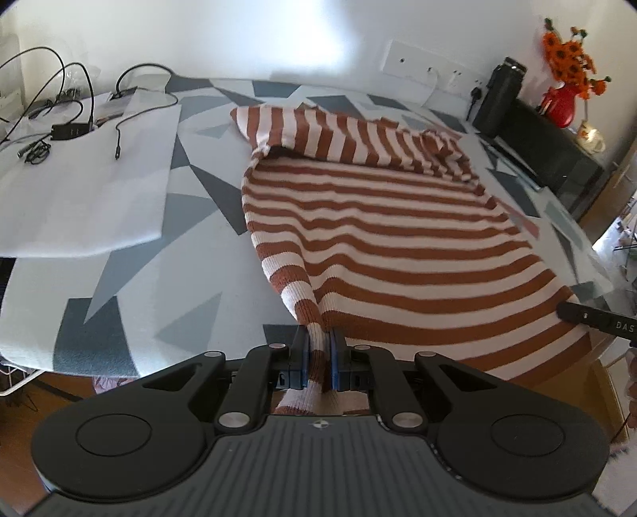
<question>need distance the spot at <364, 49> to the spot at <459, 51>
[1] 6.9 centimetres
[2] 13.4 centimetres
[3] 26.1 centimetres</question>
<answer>[3] 26.1 centimetres</answer>
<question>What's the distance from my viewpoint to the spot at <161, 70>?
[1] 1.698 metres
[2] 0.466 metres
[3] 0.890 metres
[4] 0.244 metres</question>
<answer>[2] 0.466 metres</answer>
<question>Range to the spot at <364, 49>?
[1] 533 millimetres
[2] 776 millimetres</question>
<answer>[1] 533 millimetres</answer>
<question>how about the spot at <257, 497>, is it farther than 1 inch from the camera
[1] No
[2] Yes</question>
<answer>[2] Yes</answer>
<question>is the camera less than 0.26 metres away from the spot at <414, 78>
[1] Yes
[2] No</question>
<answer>[2] No</answer>
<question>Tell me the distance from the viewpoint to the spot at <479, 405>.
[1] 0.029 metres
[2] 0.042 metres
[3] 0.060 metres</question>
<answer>[3] 0.060 metres</answer>
